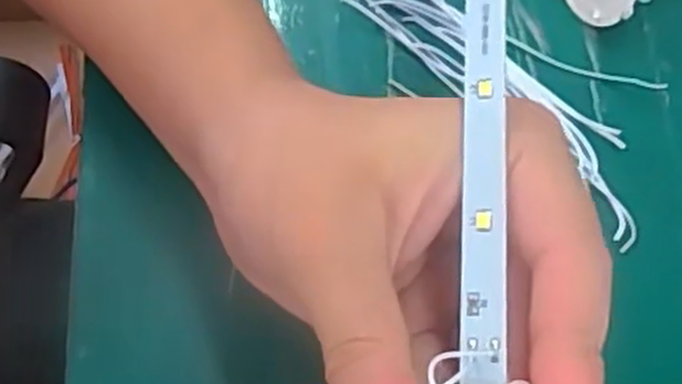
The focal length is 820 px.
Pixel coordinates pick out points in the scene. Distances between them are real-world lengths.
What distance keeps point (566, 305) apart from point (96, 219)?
184mm

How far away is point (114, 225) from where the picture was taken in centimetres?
29.5

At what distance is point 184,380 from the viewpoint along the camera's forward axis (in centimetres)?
27.9

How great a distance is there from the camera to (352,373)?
6.64 inches

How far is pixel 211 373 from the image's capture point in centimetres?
28.0

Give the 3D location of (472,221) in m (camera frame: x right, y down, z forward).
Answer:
(0.029, 0.007, 0.186)

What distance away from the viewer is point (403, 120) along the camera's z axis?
8.22 inches

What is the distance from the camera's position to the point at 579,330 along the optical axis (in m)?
0.169

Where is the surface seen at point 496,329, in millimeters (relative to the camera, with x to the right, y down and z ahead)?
(32, 29, 175)

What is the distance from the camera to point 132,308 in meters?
0.284

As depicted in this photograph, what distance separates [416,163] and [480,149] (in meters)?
0.015

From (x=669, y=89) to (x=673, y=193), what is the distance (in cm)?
4.3

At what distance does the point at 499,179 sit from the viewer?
0.190m

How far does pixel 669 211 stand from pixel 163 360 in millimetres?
196

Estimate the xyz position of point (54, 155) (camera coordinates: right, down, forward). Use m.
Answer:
(-0.376, -0.049, 1.043)

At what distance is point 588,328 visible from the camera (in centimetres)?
16.9

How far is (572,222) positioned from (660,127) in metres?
0.171
